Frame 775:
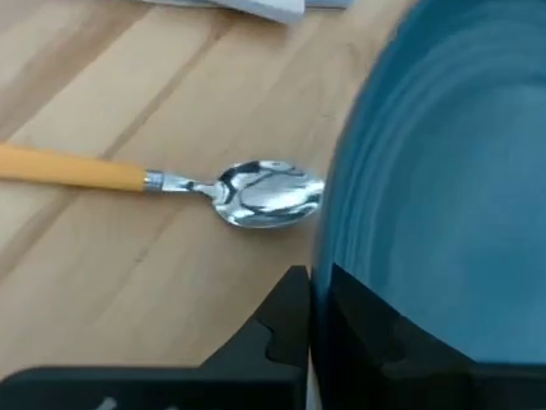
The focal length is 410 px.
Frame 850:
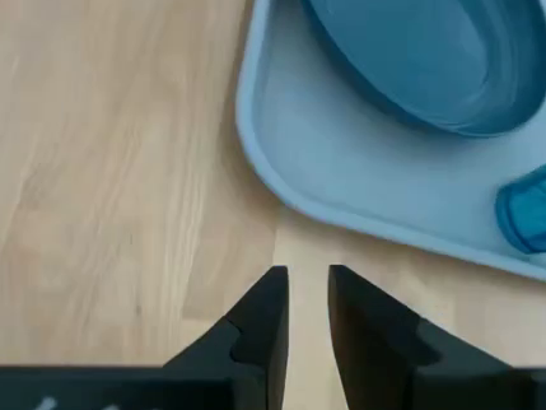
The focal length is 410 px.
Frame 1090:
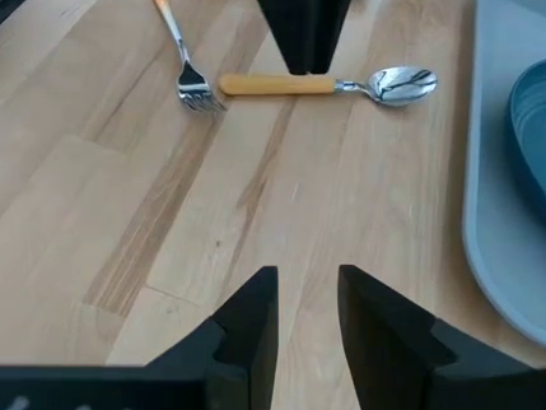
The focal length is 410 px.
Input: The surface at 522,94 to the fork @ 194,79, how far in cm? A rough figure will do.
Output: 28
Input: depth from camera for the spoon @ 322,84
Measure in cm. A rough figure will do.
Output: 34
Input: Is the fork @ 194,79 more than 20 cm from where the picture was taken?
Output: yes
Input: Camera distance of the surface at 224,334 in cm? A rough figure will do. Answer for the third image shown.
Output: 7
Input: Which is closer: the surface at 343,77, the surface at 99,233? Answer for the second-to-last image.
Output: surface at 99,233
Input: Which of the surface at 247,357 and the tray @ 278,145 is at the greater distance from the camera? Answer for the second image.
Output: tray @ 278,145
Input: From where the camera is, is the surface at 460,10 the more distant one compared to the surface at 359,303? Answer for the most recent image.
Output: yes
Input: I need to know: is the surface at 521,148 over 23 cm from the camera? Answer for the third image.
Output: yes
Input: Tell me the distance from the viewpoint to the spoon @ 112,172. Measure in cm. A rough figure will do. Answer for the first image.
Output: 21
